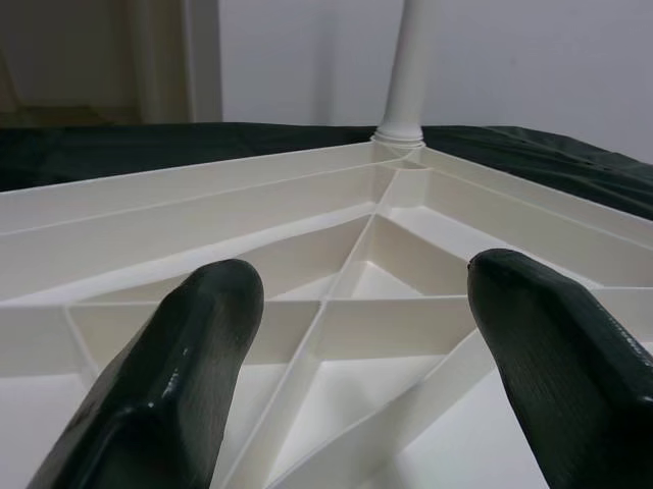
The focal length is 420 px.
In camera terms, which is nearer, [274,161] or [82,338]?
[82,338]

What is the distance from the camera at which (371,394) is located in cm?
16.3

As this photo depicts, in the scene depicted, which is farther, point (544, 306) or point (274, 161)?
point (274, 161)

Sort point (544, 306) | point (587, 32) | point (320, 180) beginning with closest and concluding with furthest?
point (544, 306) → point (320, 180) → point (587, 32)

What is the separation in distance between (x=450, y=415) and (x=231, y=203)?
0.175 m

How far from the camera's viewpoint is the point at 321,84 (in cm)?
60.2

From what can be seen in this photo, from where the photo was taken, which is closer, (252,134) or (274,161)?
(274,161)

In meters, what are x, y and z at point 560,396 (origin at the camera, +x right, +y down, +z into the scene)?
(0.037, 0.025, 0.066)

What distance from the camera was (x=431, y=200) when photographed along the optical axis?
1.142ft

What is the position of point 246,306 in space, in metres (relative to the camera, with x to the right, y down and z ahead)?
(-0.019, 0.014, 0.091)

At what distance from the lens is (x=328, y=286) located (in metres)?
0.226

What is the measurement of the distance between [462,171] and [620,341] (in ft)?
1.069

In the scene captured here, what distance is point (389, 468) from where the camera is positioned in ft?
0.459

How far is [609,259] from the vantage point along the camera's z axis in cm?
26.3

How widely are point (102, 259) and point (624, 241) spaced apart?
0.307 metres

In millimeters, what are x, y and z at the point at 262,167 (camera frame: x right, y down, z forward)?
(-52, -57, 306)

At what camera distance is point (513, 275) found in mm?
82

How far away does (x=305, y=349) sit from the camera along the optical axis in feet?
0.521

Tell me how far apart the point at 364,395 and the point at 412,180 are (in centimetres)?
21.7

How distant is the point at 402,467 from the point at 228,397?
0.087 metres

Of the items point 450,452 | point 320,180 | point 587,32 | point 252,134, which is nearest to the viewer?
point 450,452

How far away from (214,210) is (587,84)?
89.7 cm

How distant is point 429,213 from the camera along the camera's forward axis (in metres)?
0.342
